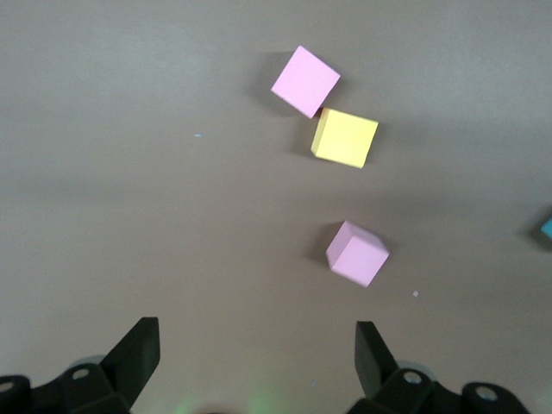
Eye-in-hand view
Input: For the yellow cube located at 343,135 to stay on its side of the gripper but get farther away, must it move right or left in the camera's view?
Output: right
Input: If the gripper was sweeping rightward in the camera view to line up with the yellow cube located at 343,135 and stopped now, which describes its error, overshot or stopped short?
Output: stopped short
